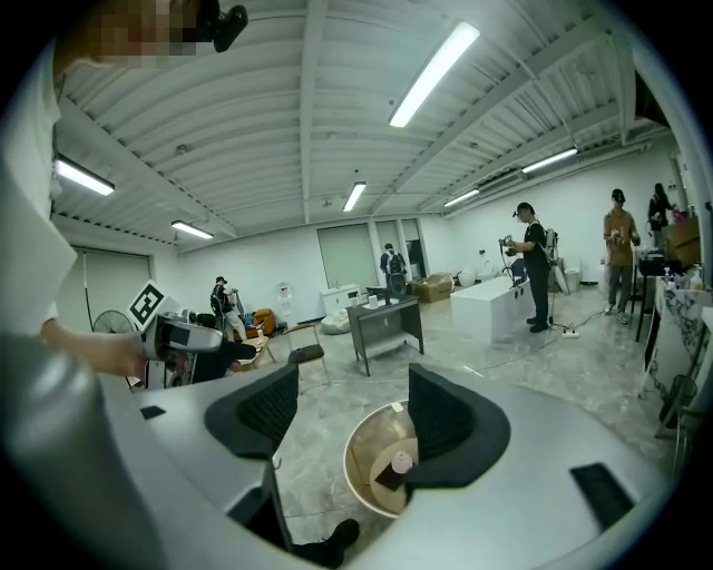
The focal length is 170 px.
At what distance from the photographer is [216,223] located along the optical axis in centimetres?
297.7

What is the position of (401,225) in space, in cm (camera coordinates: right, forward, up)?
(181.3, 559.8, 211.1)

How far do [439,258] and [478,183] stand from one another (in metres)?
2.862

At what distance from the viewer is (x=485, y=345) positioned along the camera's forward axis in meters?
1.721

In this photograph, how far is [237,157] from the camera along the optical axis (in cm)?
162.0

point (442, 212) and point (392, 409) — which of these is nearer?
point (392, 409)

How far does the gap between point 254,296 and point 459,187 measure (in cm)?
626.5

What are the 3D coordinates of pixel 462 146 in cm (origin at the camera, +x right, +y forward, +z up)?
(194.0, 207.3, 239.4)

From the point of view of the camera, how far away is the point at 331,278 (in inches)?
195.94

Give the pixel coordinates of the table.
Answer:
(362, 445)

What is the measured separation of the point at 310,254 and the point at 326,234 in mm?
820

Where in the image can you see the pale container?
(400, 459)

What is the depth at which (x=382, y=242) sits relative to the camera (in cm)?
543.3

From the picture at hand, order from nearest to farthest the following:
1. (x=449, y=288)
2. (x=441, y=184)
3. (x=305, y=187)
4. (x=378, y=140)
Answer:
(x=378, y=140), (x=305, y=187), (x=441, y=184), (x=449, y=288)

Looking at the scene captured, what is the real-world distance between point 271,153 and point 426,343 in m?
3.424

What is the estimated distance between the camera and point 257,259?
14.416ft

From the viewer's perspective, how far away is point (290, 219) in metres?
4.391

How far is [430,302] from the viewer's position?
4326mm

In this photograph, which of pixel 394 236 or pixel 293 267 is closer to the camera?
pixel 293 267
